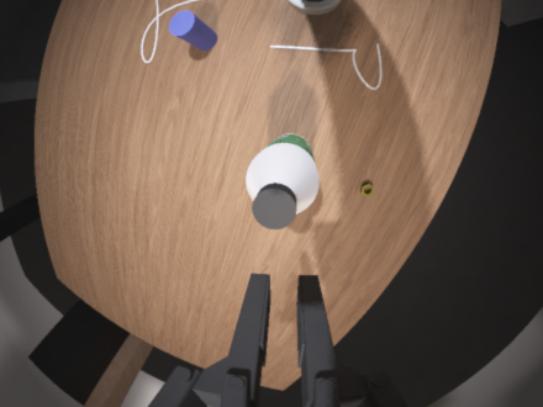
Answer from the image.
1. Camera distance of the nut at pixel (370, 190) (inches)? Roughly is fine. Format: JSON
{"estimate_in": 13}
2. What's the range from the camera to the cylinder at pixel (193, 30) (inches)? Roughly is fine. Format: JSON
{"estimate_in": 9}
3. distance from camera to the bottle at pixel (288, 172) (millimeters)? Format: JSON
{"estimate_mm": 175}
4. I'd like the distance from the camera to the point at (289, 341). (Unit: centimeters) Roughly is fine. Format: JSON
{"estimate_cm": 52}
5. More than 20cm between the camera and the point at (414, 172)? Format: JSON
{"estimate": true}
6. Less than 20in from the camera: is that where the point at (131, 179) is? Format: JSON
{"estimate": true}
